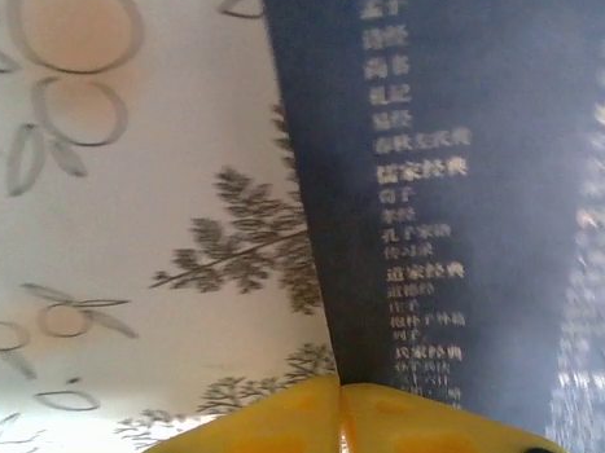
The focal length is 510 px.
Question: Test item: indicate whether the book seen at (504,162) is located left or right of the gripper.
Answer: Right

